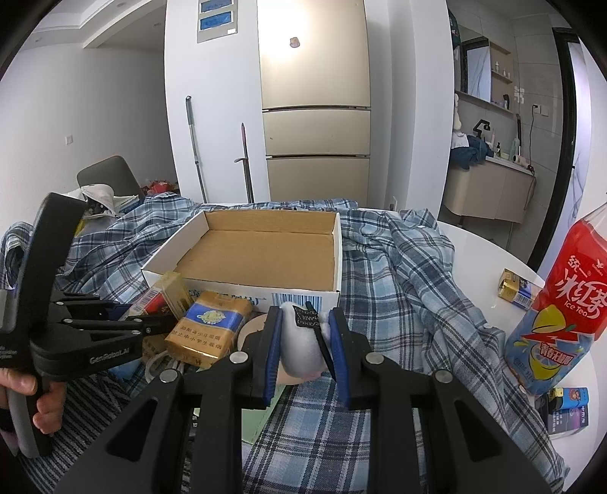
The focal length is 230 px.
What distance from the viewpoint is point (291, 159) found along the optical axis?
3.584 ft

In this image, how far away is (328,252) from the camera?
339 millimetres

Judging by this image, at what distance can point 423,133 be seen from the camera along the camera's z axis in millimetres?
1002

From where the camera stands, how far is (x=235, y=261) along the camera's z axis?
1.064 ft

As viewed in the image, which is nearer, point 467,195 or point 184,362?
point 184,362

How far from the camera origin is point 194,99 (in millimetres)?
1329

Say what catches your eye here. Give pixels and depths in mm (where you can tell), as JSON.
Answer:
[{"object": "red tea bottle", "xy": [558, 300]}, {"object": "black tag", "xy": [307, 317], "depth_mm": 113}, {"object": "small gold box", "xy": [512, 291]}]

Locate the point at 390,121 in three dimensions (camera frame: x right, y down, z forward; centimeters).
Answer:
(61.4, -92.5, 135.6)

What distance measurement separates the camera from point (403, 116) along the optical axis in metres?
1.115

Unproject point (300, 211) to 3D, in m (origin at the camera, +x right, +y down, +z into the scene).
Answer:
(-0.003, -0.067, 0.367)

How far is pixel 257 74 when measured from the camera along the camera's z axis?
1.227m

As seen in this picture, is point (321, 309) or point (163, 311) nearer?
point (163, 311)

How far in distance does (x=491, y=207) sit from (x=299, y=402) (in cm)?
163.3

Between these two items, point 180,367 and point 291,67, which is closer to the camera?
point 180,367

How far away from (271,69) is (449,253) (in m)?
1.085

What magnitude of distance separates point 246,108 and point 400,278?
63.33 inches

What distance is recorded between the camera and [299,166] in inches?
43.70

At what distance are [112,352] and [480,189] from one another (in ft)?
5.300
